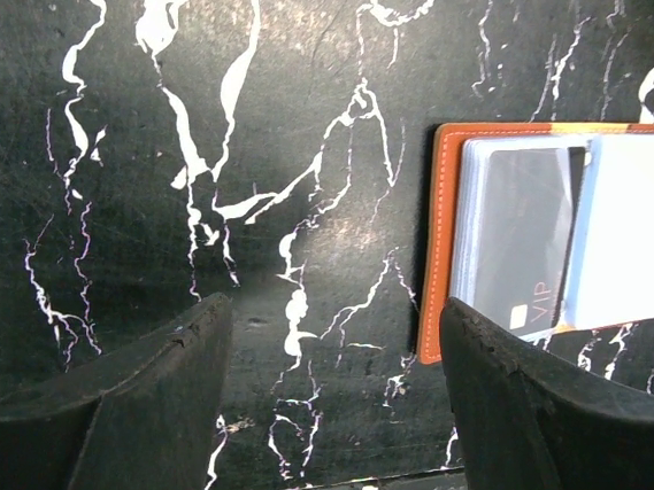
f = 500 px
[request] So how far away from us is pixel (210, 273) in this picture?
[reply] Its depth is about 0.181 meters.
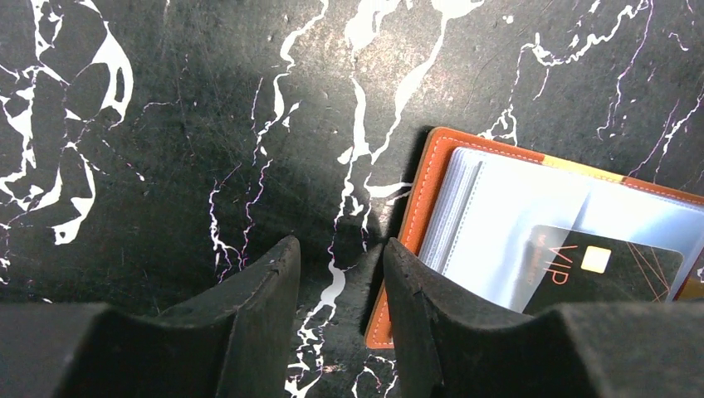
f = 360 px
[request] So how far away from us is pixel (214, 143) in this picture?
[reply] Its depth is about 0.133 meters.
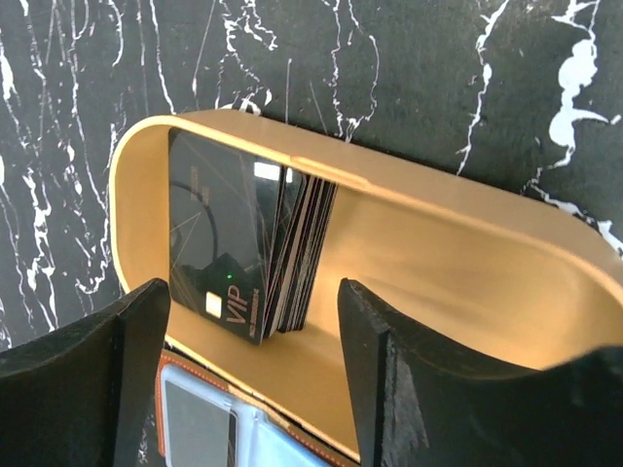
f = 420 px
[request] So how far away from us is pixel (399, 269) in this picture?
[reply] Its depth is about 0.168 meters.
